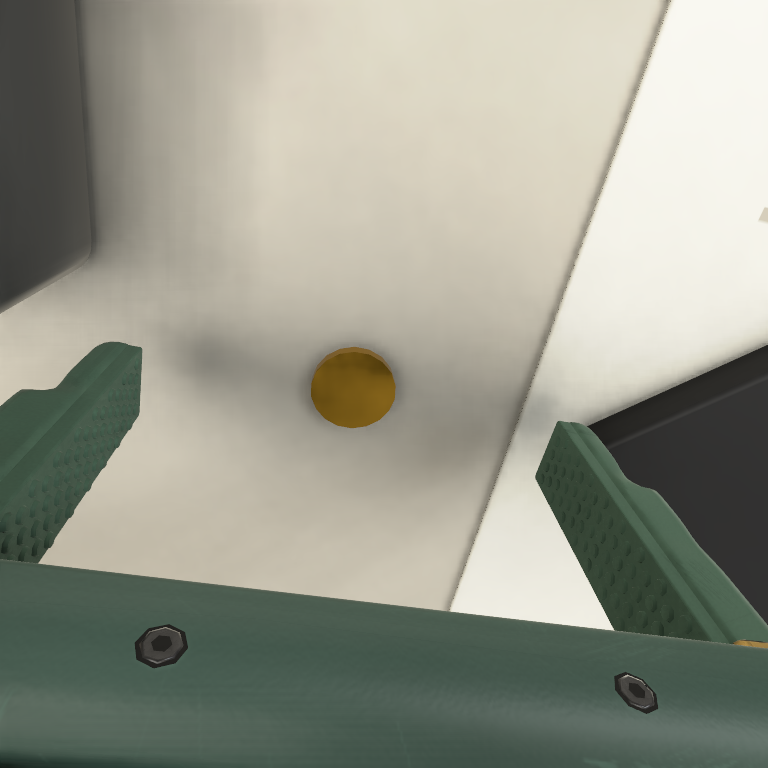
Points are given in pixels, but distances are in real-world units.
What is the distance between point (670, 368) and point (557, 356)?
0.122 ft

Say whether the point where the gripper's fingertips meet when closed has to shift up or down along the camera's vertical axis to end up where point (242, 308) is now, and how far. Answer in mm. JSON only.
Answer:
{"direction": "up", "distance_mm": 31}

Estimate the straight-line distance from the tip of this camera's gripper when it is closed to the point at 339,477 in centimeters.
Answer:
4.4

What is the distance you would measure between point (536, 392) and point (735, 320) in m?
0.063

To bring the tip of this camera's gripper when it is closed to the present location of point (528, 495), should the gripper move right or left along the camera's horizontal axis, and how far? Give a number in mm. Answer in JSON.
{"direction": "right", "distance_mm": 58}

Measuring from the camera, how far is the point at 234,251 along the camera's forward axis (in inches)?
6.10

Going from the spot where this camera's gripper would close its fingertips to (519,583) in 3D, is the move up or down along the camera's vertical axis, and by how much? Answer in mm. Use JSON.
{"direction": "down", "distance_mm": 66}

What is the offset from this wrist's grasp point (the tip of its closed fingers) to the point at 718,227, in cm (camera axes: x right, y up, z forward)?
(10.2, 5.3, 0.5)

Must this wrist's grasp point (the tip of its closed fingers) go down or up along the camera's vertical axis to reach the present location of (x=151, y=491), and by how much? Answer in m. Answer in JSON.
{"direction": "down", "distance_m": 0.027}

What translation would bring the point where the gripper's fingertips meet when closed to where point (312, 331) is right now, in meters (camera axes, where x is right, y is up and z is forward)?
(-0.013, 0.025, 0.014)

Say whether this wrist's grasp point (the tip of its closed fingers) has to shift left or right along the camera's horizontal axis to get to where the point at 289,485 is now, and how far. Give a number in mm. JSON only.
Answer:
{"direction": "left", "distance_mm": 24}

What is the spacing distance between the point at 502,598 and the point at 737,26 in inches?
7.51

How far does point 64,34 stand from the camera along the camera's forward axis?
12.2 centimetres

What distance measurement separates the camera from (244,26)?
0.132 meters

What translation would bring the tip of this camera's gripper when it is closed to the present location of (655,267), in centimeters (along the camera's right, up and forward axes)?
(8.6, 4.2, 0.9)

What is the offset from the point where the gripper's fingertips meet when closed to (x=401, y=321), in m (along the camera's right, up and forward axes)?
(0.013, 0.028, 0.015)

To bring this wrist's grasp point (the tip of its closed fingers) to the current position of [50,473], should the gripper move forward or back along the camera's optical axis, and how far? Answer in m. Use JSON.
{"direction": "back", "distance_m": 0.055}

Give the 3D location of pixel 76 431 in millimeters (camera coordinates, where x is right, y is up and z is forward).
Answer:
(-58, -9, 105)

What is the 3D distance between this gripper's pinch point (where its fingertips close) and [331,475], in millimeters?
44

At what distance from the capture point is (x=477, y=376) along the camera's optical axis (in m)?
0.176
